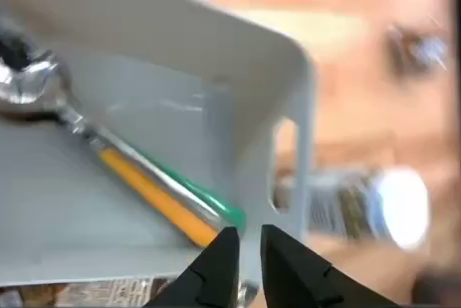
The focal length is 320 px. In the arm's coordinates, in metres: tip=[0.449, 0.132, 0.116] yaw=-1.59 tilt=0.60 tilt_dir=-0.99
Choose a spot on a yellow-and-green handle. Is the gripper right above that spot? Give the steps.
Yellow-and-green handle: at (137, 179)
Where the gripper would land: (155, 209)
Error right in the image: about -0.011 m
Error up in the image: about 0.019 m
Image right, in the arm's axes = (cos(yaw), sin(yaw)) = (cos(-1.59), sin(-1.59)) = (-0.019, -1.000)
Image up, in the arm's axes = (-sin(yaw), cos(yaw)) = (1.000, -0.019)
Move = error right * image right + error up * image up = -0.011 * (-0.019, -1.000) + 0.019 * (1.000, -0.019) = (0.019, 0.011) m
Goal = tip + move = (0.449, 0.132) + (0.019, 0.011) = (0.468, 0.143) m
Distance to move = sqrt(0.019^2 + 0.011^2) = 0.022 m
Lined up (within 0.02 m)? 0.022 >= 0.02, so no
